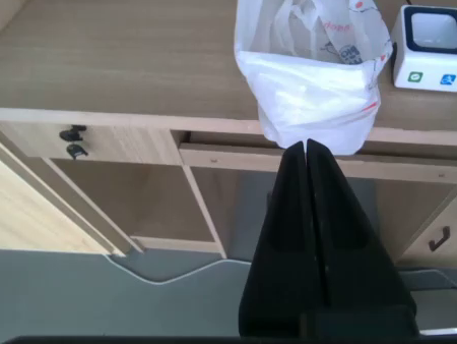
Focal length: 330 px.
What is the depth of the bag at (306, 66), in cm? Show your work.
Real size ≈ 16.3 cm
Opposite edges: (238, 66), (383, 66)
Size in the image = 383 - 238 = 145 px
Depth = focal length × real size / size in the image = 330 × 16.3 / 145 = 37.1 cm
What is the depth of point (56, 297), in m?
0.976
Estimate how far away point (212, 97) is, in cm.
45.9
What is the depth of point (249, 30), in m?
0.436
